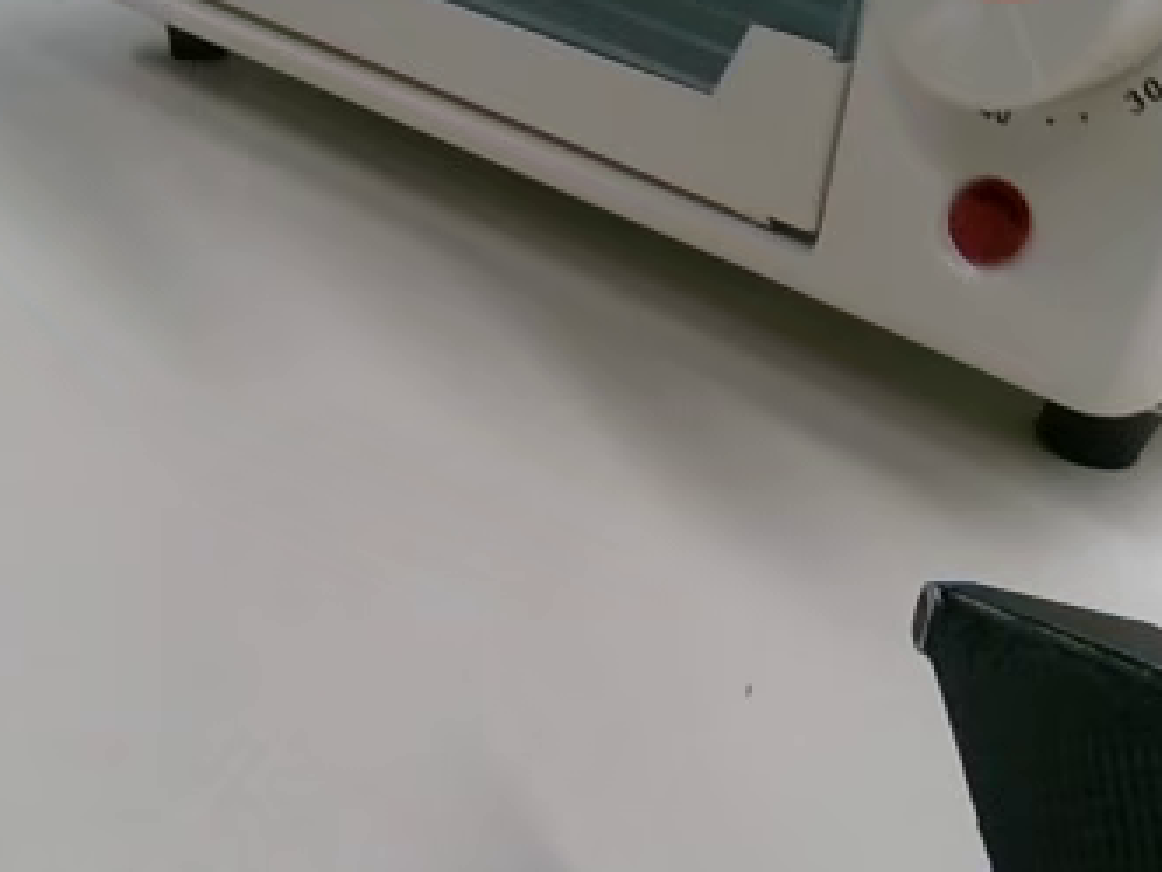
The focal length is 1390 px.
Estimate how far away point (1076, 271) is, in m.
0.202
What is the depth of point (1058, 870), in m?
0.084
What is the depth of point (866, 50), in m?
0.212
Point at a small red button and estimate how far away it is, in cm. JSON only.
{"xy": [988, 222], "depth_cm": 20.8}
